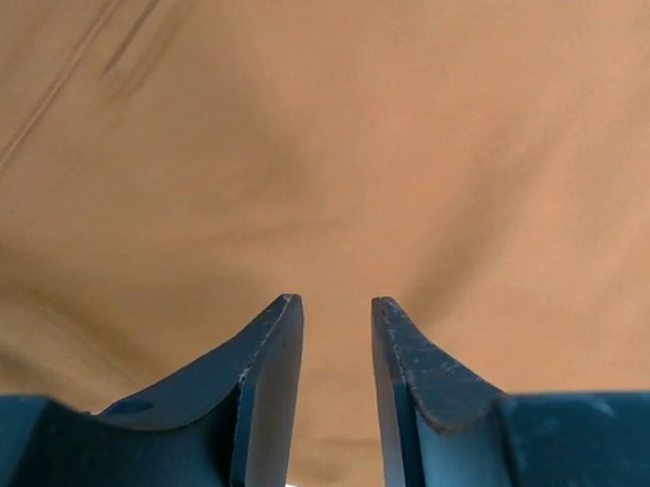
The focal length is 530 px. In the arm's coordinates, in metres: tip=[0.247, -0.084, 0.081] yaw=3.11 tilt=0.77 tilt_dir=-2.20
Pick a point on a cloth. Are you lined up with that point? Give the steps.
Cloth: at (452, 116)
Where the gripper would land if lowered straight down: (256, 249)
Gap right in the image ≈ 0.090 m
Gap up in the image ≈ 0.048 m
Image right, in the arm's axes = (cos(yaw), sin(yaw)) = (cos(3.11), sin(3.11)) = (-1.000, 0.032)
Image up, in the arm's axes = (-sin(yaw), cos(yaw)) = (-0.032, -1.000)
Move = gap right · image right + gap up · image up = 0.090 · (-1.000, 0.032) + 0.048 · (-0.032, -1.000) = (-0.092, -0.045) m
Goal = tip + move = (0.247, -0.084) + (-0.092, -0.045) = (0.155, -0.129) m
Distance to move = √((-0.092)² + (-0.045)²) = 0.102 m
Lined up (within 0.02 m)? 0.102 ≥ 0.02, so no
